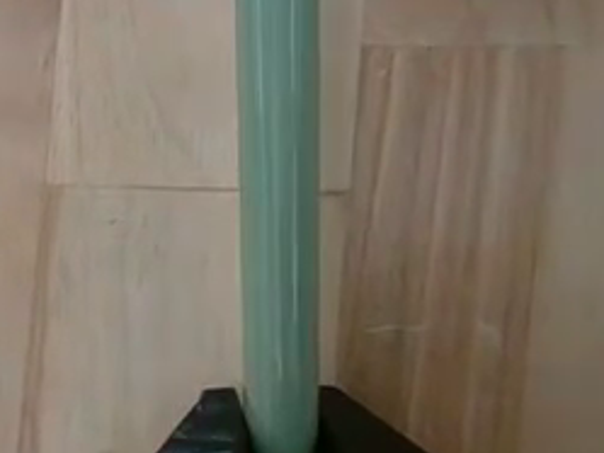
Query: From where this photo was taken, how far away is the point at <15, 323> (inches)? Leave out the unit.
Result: 4.5
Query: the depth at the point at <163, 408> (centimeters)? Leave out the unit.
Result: 10.9
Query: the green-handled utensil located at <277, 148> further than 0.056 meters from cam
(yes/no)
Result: Yes
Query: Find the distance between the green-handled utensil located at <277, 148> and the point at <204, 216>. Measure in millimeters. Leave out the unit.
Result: 28
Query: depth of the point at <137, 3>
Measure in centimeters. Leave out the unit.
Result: 11.9
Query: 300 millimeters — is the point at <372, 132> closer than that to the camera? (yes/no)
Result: Yes
